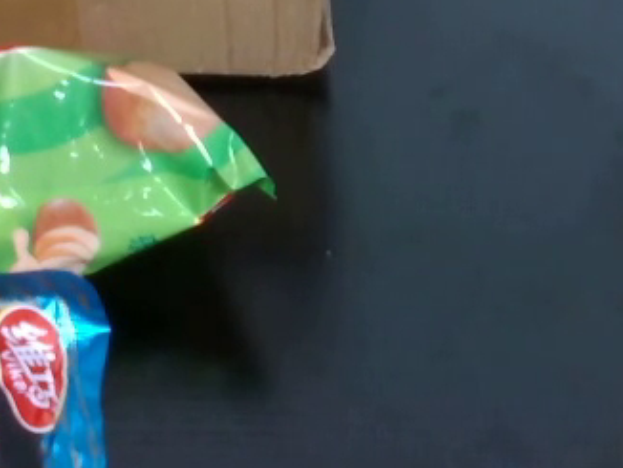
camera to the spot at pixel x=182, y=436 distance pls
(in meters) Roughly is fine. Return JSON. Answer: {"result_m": 0.37}
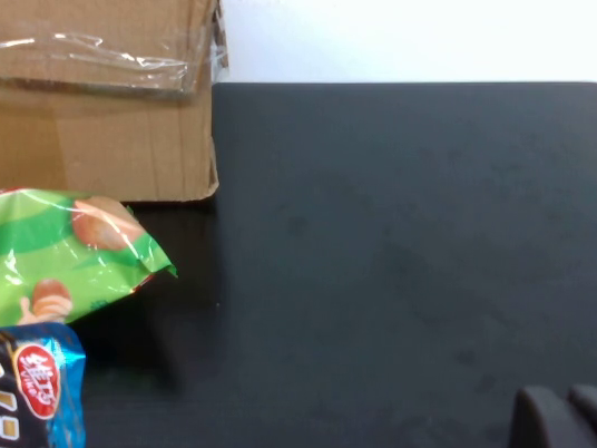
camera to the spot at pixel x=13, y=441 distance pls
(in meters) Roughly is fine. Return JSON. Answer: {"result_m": 0.30}
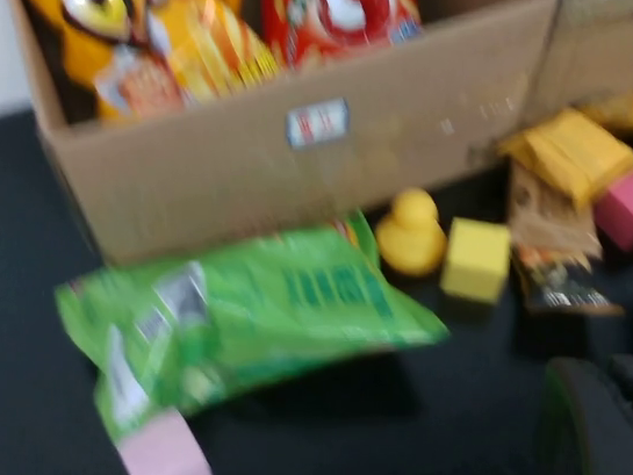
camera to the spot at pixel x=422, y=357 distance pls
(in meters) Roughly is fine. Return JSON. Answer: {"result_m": 0.45}
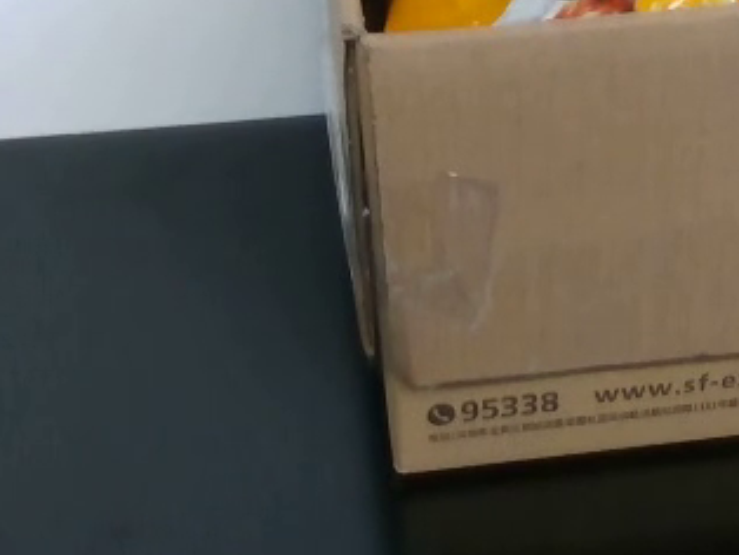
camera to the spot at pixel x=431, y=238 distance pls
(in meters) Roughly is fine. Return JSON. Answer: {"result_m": 0.39}
